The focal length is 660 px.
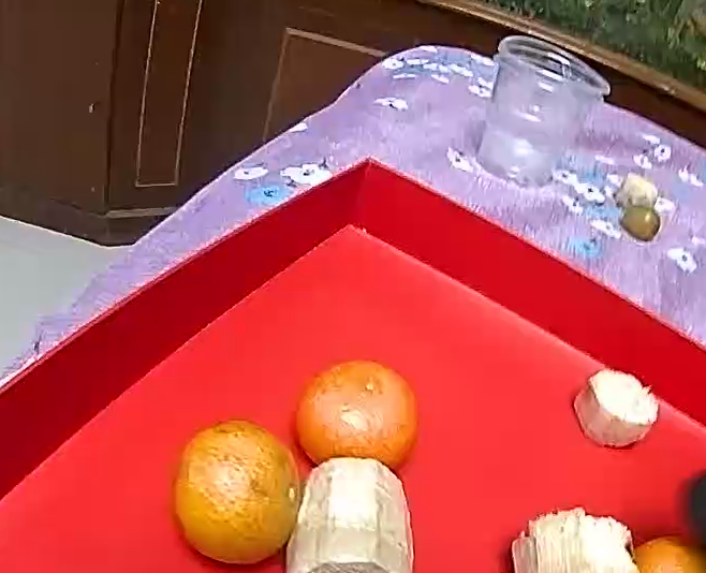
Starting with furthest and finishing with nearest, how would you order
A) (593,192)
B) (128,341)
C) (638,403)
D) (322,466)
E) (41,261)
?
1. (41,261)
2. (593,192)
3. (638,403)
4. (128,341)
5. (322,466)

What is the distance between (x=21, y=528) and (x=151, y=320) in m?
0.069

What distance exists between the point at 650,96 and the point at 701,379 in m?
1.144

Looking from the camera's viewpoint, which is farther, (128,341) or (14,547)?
(128,341)

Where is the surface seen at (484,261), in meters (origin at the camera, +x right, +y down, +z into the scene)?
(0.055, -0.011, 0.274)

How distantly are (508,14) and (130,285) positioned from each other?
119.4 centimetres

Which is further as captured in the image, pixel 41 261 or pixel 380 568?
pixel 41 261

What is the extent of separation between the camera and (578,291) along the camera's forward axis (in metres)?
0.258

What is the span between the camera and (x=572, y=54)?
1207 mm

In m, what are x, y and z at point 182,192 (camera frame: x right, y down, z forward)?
(-0.423, -0.244, 1.604)

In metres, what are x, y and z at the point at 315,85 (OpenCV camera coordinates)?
(-0.087, -0.443, 1.400)

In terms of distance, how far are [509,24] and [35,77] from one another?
1.037 meters

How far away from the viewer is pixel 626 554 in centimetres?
14.9

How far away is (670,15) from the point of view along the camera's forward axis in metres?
1.194

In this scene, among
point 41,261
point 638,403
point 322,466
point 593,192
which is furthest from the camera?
point 41,261

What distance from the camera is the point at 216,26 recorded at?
1374mm

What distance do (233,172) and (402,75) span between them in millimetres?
257

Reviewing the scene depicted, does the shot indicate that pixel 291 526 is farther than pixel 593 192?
No

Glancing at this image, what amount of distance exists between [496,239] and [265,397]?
12.1cm

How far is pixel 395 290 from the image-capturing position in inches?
10.42

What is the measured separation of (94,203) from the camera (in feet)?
4.946

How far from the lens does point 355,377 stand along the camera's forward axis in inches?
7.00

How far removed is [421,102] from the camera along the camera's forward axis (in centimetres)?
48.7
